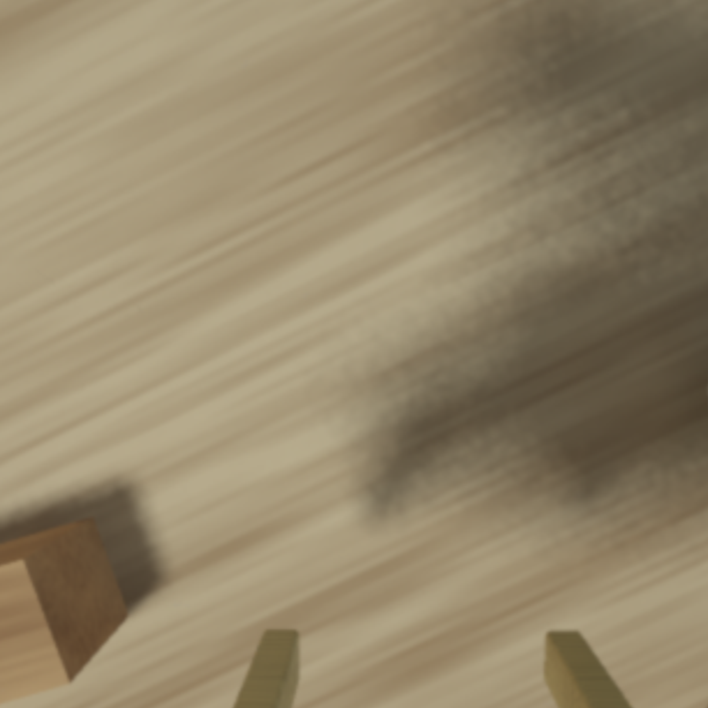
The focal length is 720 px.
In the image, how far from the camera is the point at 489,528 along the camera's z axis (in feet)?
0.562

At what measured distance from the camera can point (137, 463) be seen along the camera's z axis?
0.172 metres

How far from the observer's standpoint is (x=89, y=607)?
155 millimetres

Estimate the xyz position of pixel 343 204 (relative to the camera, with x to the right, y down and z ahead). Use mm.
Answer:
(-2, -33, 172)

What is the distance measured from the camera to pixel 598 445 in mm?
171

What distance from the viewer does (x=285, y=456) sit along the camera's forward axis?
0.564ft

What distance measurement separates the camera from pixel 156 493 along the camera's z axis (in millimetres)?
172

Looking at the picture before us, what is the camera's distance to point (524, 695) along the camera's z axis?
0.171 meters

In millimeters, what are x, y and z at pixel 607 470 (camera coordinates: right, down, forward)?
(62, 29, 171)

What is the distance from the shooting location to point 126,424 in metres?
0.172

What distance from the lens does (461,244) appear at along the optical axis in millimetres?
171
